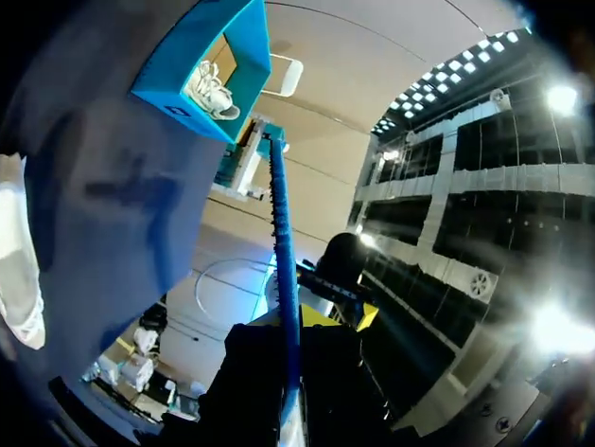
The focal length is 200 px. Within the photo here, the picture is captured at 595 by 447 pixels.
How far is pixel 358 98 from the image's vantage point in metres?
2.043

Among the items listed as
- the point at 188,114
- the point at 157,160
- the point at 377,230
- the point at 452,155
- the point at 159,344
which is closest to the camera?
the point at 188,114

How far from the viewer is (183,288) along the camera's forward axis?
2.014 metres

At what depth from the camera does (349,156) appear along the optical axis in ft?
8.008

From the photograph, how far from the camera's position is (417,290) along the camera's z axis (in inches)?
165.47

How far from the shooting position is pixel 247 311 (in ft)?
6.935

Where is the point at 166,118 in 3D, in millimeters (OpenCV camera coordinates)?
(-320, -262, 367)

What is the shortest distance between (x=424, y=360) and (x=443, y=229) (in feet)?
10.466

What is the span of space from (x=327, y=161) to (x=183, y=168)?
206.7 cm

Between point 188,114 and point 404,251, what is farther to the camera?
point 404,251

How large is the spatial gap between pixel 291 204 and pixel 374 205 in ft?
15.832

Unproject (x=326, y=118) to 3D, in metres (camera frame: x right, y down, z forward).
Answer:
(0.397, -1.404, 2.409)

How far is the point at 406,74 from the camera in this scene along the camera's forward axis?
4.674 ft

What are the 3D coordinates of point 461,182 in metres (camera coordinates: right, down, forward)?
(3.704, -0.956, 3.332)

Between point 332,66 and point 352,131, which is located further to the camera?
point 352,131

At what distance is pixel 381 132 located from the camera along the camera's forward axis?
602.4 centimetres

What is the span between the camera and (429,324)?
3561 mm

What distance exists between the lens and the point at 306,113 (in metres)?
2.371

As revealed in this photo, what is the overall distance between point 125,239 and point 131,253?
0.202 ft

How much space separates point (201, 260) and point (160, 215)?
5.672 feet

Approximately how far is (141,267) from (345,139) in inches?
101.99

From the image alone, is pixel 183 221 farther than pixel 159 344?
No

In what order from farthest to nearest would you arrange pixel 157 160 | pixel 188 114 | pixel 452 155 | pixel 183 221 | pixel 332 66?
pixel 452 155 > pixel 332 66 > pixel 183 221 > pixel 157 160 > pixel 188 114
